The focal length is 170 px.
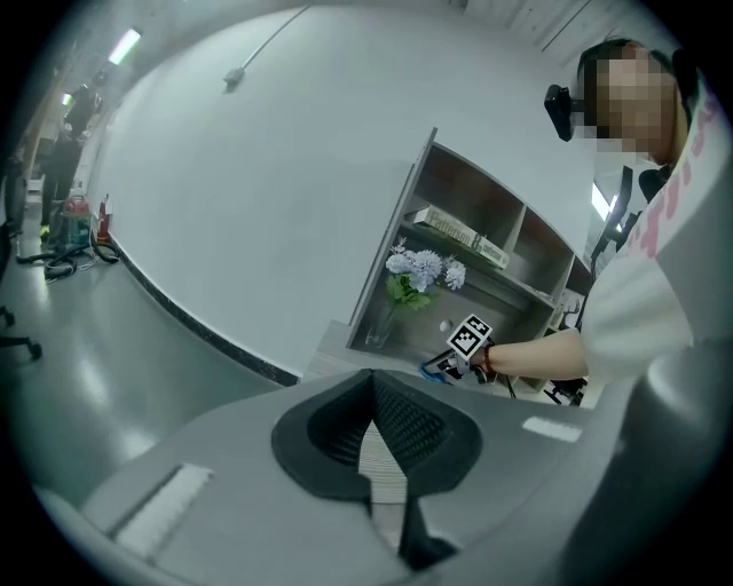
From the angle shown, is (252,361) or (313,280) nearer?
(313,280)

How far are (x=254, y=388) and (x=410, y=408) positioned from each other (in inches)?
34.60

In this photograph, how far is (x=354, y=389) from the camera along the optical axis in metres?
0.088

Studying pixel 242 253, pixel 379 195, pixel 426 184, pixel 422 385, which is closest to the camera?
pixel 422 385

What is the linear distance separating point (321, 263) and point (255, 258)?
0.877 ft

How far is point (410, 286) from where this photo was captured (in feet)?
1.191

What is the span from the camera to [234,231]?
565 mm

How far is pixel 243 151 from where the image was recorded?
1.637 ft

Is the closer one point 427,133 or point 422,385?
point 422,385

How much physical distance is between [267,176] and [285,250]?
294mm

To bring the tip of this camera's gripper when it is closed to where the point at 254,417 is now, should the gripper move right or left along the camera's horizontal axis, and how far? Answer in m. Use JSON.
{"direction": "left", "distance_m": 0.051}

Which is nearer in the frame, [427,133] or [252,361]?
[427,133]

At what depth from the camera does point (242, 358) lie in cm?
66.5

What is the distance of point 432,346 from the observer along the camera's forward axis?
590 millimetres

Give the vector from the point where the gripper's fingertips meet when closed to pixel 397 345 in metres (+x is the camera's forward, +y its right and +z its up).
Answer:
(0.446, 0.086, -0.143)

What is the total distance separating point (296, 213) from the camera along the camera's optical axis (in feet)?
1.787

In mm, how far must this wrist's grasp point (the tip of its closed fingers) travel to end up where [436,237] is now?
337

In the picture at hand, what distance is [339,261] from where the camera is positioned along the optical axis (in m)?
0.567

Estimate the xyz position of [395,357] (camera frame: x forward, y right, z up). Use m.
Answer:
(0.474, 0.074, -0.206)

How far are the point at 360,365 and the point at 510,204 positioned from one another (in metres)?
0.601

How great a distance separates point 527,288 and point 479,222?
10.05 inches

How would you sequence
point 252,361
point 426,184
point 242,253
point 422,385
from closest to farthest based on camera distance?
1. point 422,385
2. point 426,184
3. point 242,253
4. point 252,361

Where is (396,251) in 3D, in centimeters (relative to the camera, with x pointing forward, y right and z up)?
(37.1, 5.9, 7.8)

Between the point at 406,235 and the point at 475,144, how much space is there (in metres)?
0.498

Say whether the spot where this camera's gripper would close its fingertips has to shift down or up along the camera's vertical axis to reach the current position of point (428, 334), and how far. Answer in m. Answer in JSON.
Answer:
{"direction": "down", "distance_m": 0.118}

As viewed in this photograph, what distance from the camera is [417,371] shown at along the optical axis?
1.461ft

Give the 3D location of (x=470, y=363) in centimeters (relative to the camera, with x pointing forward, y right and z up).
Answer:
(34.1, 22.7, -17.5)
